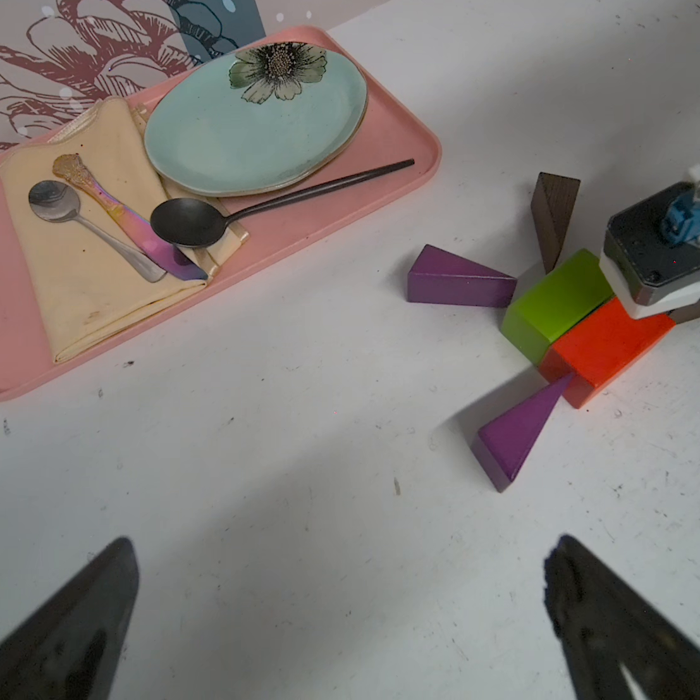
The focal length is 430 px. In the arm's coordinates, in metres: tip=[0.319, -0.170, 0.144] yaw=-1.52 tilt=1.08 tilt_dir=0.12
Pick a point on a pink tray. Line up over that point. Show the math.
Pink tray: pixel (7, 364)
Spot straight below the gripper: (376, 593)
Offset right in the image ~ -0.252 m
Offset up in the image ~ 0.129 m
Image right, in the arm's axes = (cos(yaw), sin(yaw)) = (cos(-1.52), sin(-1.52)) = (0.051, -0.999)
Image up, in the arm's axes = (-sin(yaw), cos(yaw)) = (0.999, 0.051)
Move = offset right * image right + offset up * image up = -0.252 * (0.051, -0.999) + 0.129 * (0.999, 0.051) = (0.116, 0.258) m
Target = tip + move = (0.319, -0.170) + (0.116, 0.258) = (0.435, 0.088) m
Length of the move = sqrt(0.116**2 + 0.258**2) = 0.283 m
Already lined up (within 0.02 m)? 0.283 >= 0.02, so no
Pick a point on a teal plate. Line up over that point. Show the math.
Teal plate: pixel (264, 114)
Spot straight below the gripper: (376, 593)
Offset right in the image ~ -0.085 m
Offset up in the image ~ 0.353 m
Image right, in the arm's axes = (cos(yaw), sin(yaw)) = (cos(-1.52), sin(-1.52)) = (0.051, -0.999)
Image up, in the arm's axes = (-sin(yaw), cos(yaw)) = (0.999, 0.051)
Move = offset right * image right + offset up * image up = -0.085 * (0.051, -0.999) + 0.353 * (0.999, 0.051) = (0.348, 0.103) m
Target = tip + move = (0.319, -0.170) + (0.348, 0.103) = (0.667, -0.067) m
Length of the move = sqrt(0.348**2 + 0.103**2) = 0.363 m
Already lined up (within 0.02 m)? 0.363 >= 0.02, so no
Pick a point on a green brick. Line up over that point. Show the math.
Green brick: pixel (571, 291)
Spot straight below the gripper: (376, 593)
Offset right in the image ~ 0.118 m
Offset up in the image ~ 0.132 m
Image right, in the arm's axes = (cos(yaw), sin(yaw)) = (cos(-1.52), sin(-1.52)) = (0.051, -0.999)
Image up, in the arm's axes = (-sin(yaw), cos(yaw)) = (0.999, 0.051)
Move = offset right * image right + offset up * image up = 0.118 * (0.051, -0.999) + 0.132 * (0.999, 0.051) = (0.138, -0.111) m
Target = tip + move = (0.319, -0.170) + (0.138, -0.111) = (0.457, -0.281) m
Length of the move = sqrt(0.138**2 + (-0.111)**2) = 0.177 m
Already lined up (within 0.02 m)? 0.177 >= 0.02, so no
